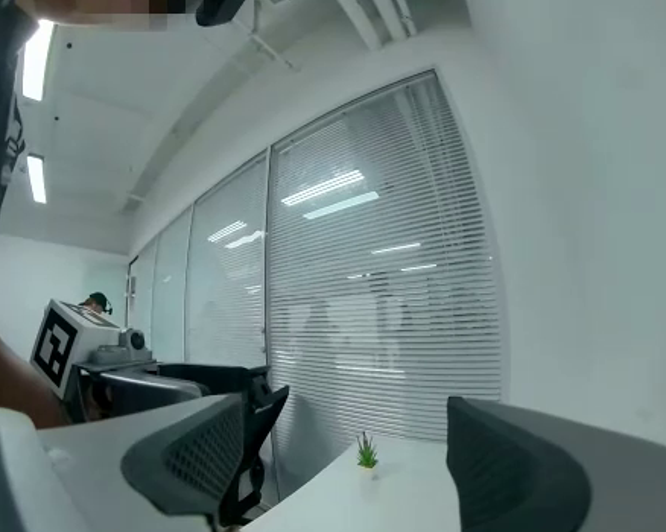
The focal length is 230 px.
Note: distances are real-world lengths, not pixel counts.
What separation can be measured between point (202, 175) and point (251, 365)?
1.842 metres

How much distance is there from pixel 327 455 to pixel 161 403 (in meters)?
1.112

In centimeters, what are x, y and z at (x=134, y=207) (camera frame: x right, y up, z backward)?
(-375.6, 116.8, -356.5)

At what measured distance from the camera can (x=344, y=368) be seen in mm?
927

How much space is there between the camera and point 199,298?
1669mm

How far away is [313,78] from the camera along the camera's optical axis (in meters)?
1.404

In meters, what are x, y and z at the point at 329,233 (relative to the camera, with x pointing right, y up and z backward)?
(-0.018, 0.157, -1.094)

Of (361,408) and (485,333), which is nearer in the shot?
(485,333)

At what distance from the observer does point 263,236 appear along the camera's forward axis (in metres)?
1.325

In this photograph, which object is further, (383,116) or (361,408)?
(383,116)

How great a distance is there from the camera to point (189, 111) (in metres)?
2.162

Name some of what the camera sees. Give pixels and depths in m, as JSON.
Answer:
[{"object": "plant", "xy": [368, 452], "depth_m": 0.529}]

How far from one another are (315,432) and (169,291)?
203.3cm

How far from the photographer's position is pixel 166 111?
196.7 centimetres

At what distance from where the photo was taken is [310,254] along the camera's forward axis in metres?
1.130

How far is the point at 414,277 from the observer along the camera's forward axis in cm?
84.5

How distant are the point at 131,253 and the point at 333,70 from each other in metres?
4.259

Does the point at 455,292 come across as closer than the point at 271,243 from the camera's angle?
Yes
